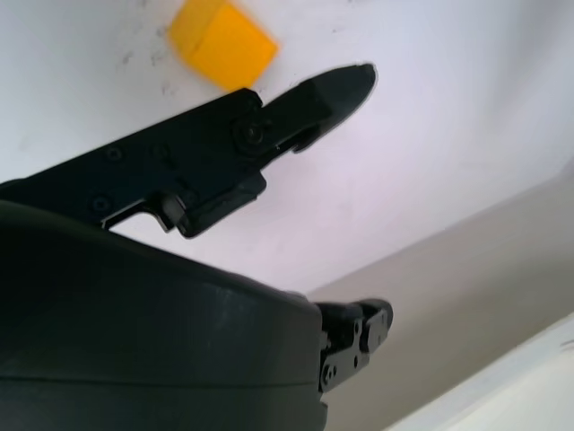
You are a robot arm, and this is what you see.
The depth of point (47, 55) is 0.226m.
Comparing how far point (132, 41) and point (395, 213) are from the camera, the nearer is point (132, 41).
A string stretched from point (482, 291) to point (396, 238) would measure 0.344m.
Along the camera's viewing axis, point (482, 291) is 0.855m out.
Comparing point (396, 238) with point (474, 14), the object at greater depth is point (396, 238).
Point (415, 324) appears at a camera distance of 0.809m.
